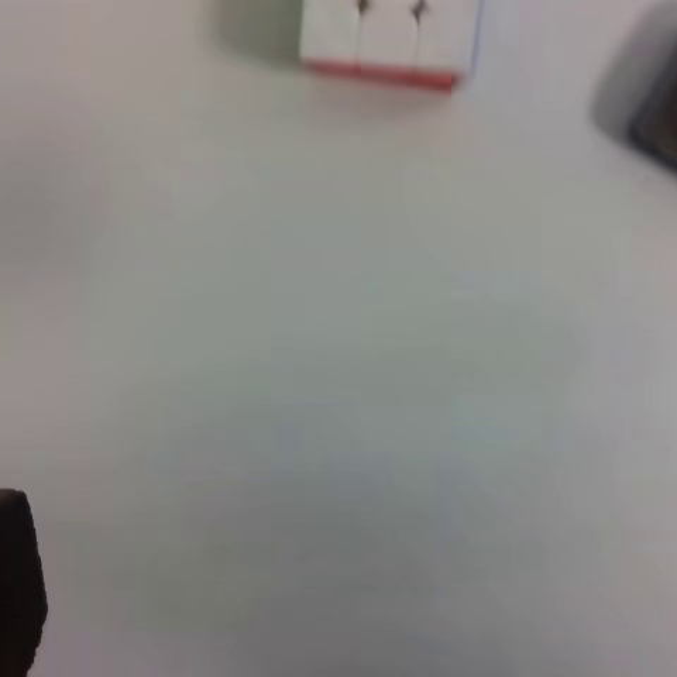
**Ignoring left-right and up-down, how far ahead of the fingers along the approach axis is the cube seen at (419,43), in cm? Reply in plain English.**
The along-axis distance from the fingertips to the cube seen at (419,43) works out to 18.8 centimeters.

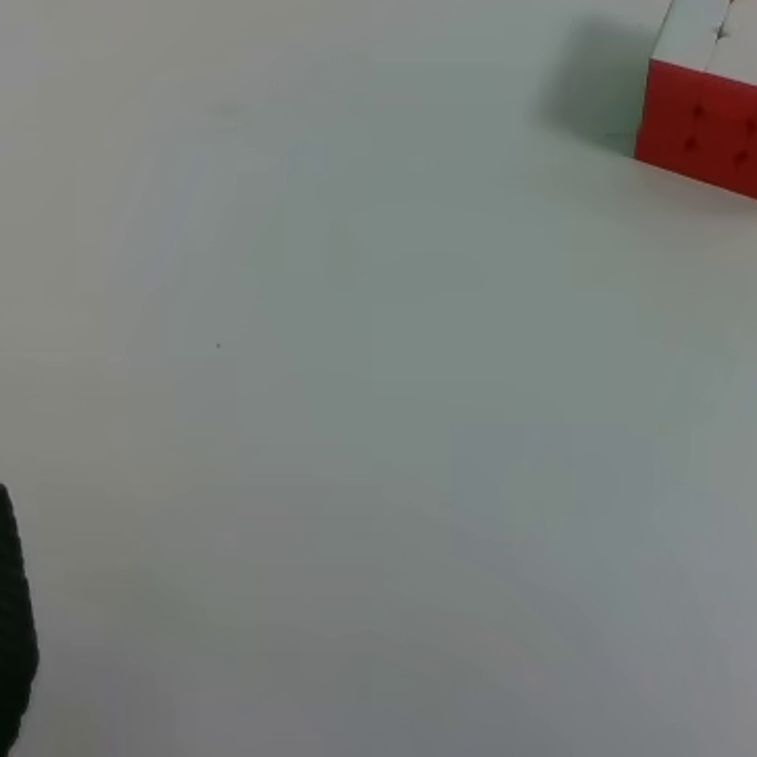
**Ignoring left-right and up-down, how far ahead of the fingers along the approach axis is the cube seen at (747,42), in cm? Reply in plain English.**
The along-axis distance from the fingertips to the cube seen at (747,42) works out to 30.4 centimeters.

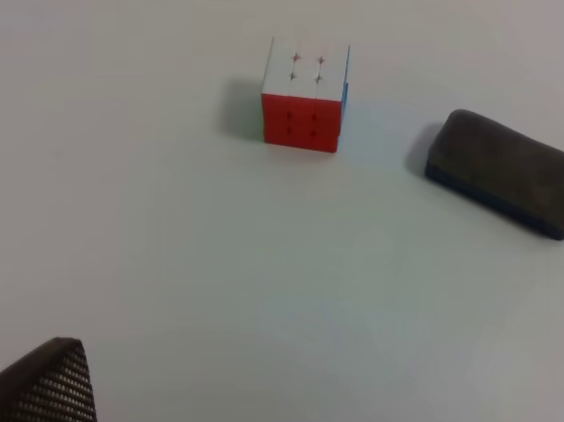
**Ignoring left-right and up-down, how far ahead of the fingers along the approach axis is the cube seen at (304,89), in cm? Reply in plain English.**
The along-axis distance from the fingertips to the cube seen at (304,89) works out to 32.0 centimeters.

